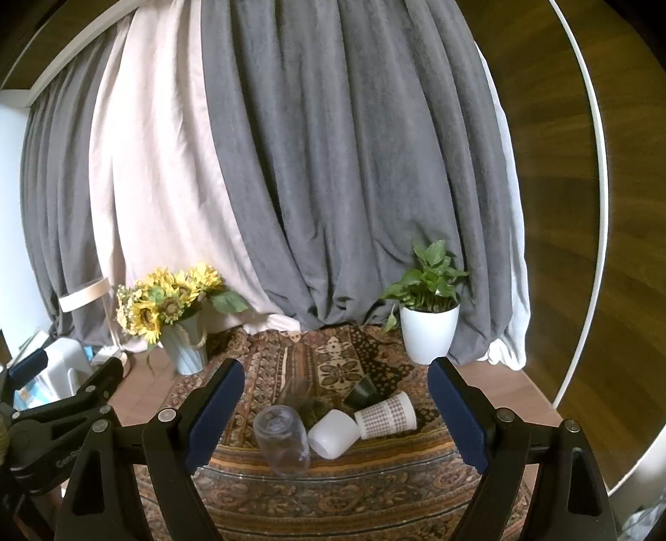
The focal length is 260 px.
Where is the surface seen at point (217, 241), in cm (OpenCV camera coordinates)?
(-29.7, -7.8, 63.4)

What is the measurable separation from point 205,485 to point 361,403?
1.059 feet

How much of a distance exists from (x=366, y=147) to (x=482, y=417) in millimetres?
631

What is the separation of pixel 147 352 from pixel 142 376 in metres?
0.158

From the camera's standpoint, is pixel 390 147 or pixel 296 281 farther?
pixel 296 281

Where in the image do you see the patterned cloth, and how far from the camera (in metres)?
(332, 500), 0.272 metres

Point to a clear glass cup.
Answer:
(282, 440)

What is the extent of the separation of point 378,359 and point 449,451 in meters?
0.313

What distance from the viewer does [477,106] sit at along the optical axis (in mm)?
415

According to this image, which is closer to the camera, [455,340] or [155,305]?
[155,305]

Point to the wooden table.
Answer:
(503, 393)

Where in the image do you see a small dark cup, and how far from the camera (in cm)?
[362, 392], 44.5 cm

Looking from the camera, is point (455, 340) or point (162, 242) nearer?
point (455, 340)

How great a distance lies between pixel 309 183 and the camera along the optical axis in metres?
0.602

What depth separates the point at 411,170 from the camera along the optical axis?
522 mm

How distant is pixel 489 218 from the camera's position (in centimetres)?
46.2

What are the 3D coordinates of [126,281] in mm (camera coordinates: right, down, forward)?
(-708, 23, 698)

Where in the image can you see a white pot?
(430,320)

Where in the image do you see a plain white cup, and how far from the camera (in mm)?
(334, 434), 348 mm

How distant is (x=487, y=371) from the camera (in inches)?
20.03

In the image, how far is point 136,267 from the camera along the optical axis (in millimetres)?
612

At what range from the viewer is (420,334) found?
54.2 centimetres

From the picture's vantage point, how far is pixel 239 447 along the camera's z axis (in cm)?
37.4
